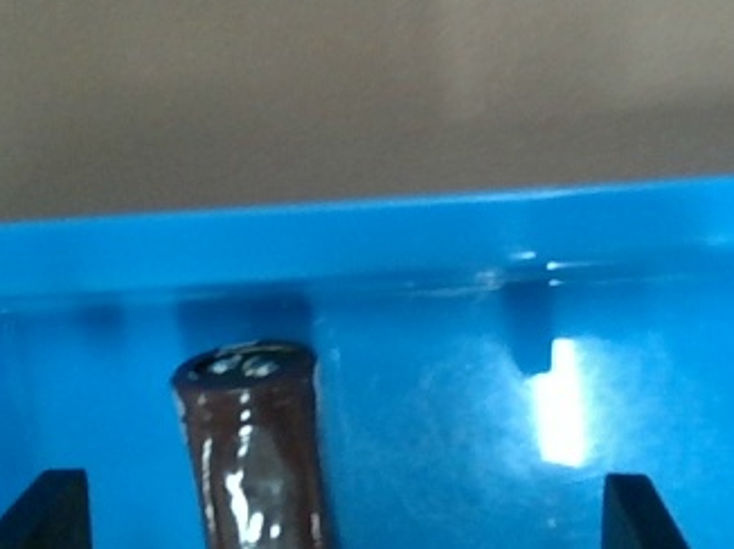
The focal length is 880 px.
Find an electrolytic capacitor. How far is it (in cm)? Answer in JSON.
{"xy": [262, 505], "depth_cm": 17.0}
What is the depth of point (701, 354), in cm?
19.2
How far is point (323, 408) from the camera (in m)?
0.196
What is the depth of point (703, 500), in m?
0.197
